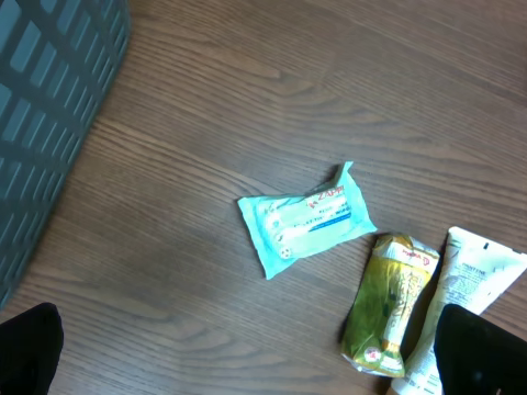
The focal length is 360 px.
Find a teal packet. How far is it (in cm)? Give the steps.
Location: (299, 225)
Opposite edges: (252, 240), (363, 198)
Span in pixels = √((363 − 252)² + (240 − 198)²) = 119 px
Physical span ≈ 12.2 cm
Depth = focal length × physical span / span in pixels = 360 × 12.2 / 119 = 36.9 cm
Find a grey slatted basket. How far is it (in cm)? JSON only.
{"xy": [6, 64], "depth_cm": 17.7}
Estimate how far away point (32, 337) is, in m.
0.084
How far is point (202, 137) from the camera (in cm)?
37.6
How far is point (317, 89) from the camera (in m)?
0.392
